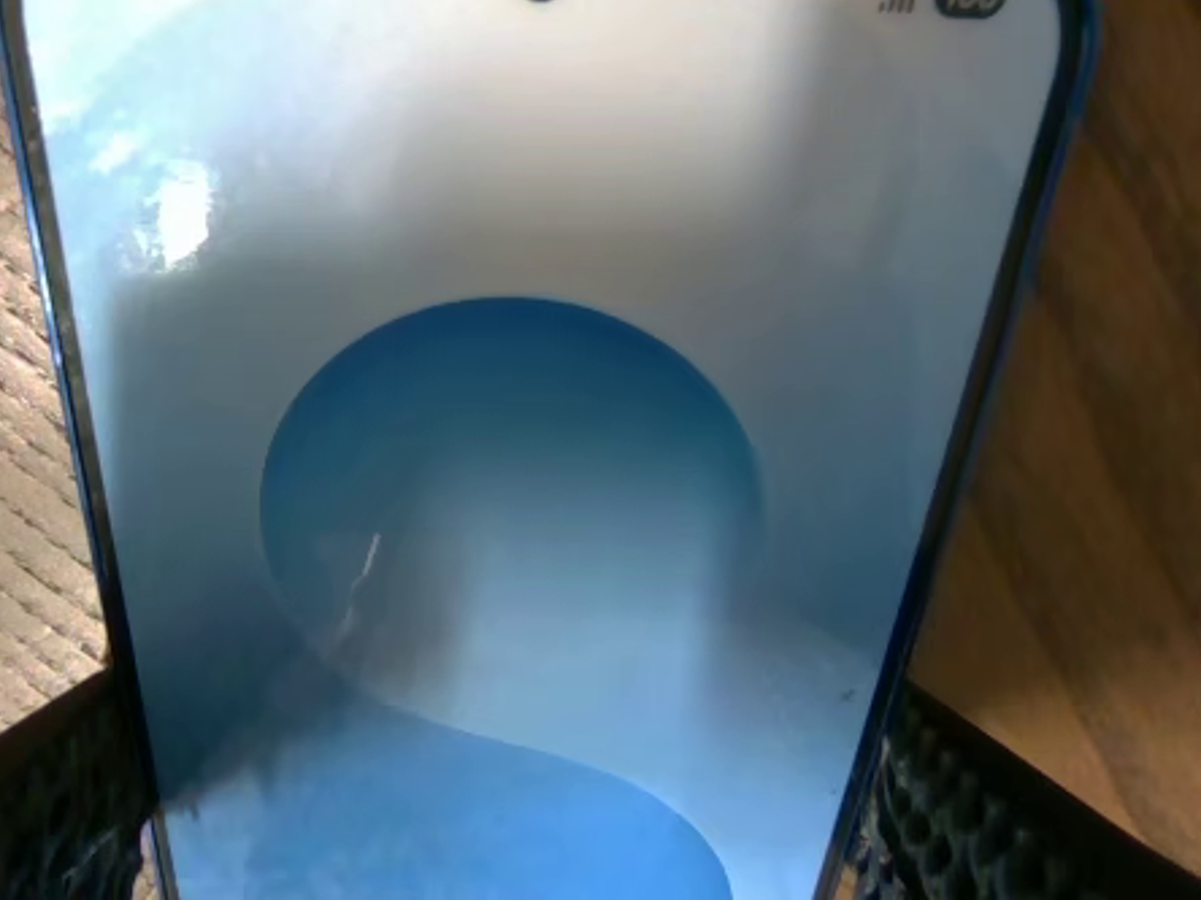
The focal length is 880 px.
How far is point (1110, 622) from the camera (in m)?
0.092
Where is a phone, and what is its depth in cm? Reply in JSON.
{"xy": [536, 212], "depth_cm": 6.8}
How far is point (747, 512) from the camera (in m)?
0.077
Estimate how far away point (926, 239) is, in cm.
6.7
